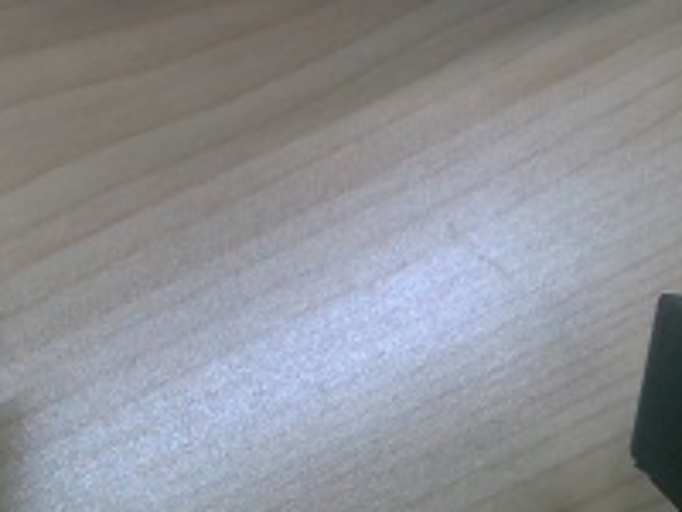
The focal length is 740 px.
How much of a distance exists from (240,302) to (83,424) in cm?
3.7

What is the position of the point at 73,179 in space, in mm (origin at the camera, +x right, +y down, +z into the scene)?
(-56, -16, 150)

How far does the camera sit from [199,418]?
12.7cm

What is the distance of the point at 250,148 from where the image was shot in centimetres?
16.1

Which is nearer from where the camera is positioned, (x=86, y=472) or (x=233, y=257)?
(x=86, y=472)

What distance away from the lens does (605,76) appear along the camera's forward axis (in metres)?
0.190

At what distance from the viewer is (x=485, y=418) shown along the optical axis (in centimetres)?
13.7

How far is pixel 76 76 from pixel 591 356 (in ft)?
0.408

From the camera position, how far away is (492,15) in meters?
0.196

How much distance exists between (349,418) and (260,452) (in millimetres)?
17

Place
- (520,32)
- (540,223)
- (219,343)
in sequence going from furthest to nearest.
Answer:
(520,32), (540,223), (219,343)

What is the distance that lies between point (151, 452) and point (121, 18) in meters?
0.108

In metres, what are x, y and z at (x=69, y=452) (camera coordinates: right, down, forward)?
(-0.046, 0.033, 0.120)

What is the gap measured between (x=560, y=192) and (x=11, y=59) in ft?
0.417

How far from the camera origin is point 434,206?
0.160m

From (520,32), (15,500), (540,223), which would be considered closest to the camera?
(15,500)

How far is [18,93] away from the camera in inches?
6.28

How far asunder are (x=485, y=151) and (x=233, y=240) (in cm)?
6.1

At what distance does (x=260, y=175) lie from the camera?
158 millimetres

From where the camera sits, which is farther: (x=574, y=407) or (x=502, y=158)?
(x=502, y=158)

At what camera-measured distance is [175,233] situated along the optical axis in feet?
0.481

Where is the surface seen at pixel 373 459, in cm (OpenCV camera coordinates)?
(0.5, 3.5, 12.9)
